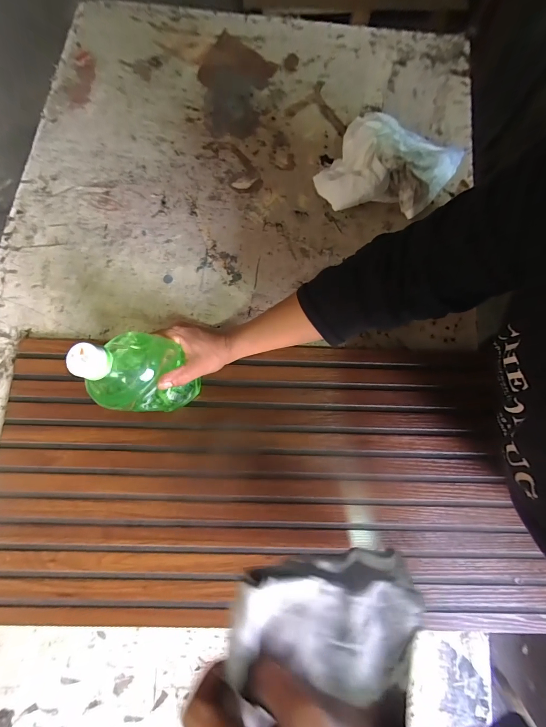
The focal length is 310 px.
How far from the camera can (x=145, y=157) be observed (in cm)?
55.3

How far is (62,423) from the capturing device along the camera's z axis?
1.449 ft

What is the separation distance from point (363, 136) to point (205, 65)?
1.227 ft

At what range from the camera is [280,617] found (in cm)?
23.2

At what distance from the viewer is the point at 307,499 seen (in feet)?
1.412

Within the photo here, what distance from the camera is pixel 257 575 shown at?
0.227 m

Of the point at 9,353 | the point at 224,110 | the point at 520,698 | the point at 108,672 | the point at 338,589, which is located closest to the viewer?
the point at 338,589

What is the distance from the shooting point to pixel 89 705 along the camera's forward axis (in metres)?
0.387

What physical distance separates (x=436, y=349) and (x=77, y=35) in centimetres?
88.9

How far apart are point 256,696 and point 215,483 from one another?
0.804ft

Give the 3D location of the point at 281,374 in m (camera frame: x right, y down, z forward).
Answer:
(0.012, 0.017, 0.465)

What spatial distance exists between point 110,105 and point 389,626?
33.92 inches

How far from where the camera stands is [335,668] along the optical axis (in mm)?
233

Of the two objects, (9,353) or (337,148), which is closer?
(9,353)

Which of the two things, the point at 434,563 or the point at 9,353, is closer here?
the point at 434,563

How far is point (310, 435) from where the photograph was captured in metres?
0.448

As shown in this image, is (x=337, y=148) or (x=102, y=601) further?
(x=337, y=148)

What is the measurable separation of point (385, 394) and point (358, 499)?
15.4cm

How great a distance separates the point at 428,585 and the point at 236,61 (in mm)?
965

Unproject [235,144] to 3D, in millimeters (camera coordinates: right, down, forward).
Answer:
(-69, -399, 571)

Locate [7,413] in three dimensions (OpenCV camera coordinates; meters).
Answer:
(-0.373, 0.071, 0.440)

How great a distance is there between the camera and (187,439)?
442 mm

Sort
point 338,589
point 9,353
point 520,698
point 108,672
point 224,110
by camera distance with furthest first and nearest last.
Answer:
point 520,698 → point 224,110 → point 9,353 → point 108,672 → point 338,589
